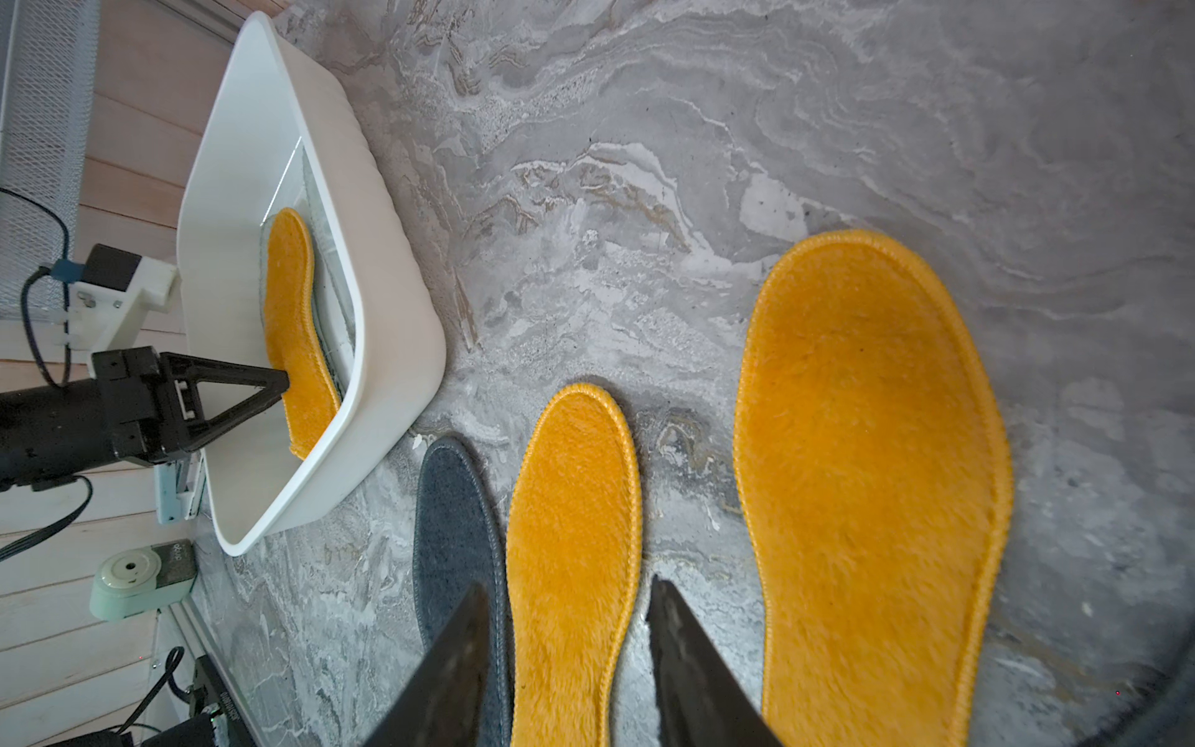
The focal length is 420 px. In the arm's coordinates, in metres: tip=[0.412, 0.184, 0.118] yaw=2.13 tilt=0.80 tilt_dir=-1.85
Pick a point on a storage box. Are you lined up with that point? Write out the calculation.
Storage box: pixel (389, 337)
Going straight down, the gripper lands at: (715, 515)
Error right in the image ≈ -0.155 m
Error up in the image ≈ 0.079 m
Image right, in the arm's axes = (cos(yaw), sin(yaw)) = (cos(2.13), sin(2.13)) = (-0.531, 0.848)
Image up, in the arm's axes = (-sin(yaw), cos(yaw)) = (-0.848, -0.531)
Move = error right × image right + error up × image up = -0.155 × (-0.531, 0.848) + 0.079 × (-0.848, -0.531) = (0.015, -0.173) m
Goal = tip + move = (0.412, 0.184) + (0.015, -0.173) = (0.427, 0.011) m
Length of the move = √(0.015² + (-0.173)²) = 0.174 m
Lined up (within 0.02 m)? 0.174 ≥ 0.02, so no
